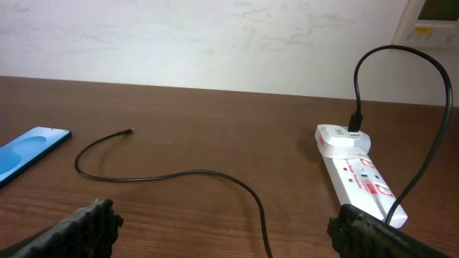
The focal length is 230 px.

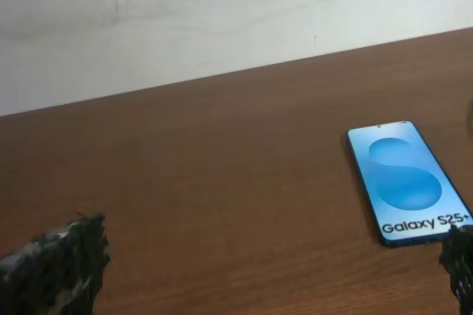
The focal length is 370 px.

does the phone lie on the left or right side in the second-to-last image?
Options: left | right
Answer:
left
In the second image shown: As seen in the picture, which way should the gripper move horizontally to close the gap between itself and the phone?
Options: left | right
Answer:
right
